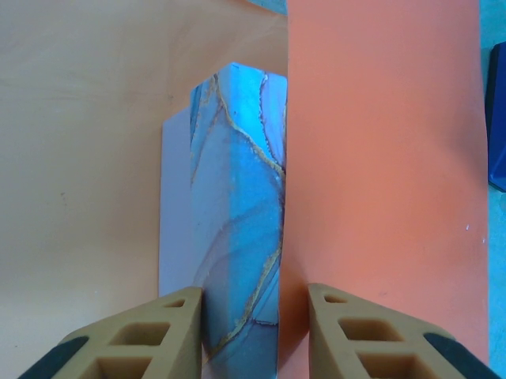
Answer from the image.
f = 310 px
How far off is the blue block at pixel (500, 124) from the hand's fingertips? Something like 34.3 centimetres.
